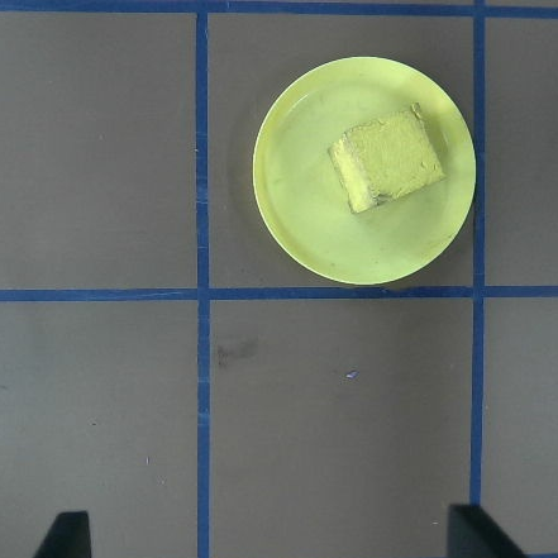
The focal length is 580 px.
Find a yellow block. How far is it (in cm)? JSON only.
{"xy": [389, 157], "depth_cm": 43.0}
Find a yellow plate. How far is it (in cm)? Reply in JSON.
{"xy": [294, 190], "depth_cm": 48.8}
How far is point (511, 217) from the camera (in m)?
0.502
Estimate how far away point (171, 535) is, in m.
0.500
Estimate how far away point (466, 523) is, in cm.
13.4
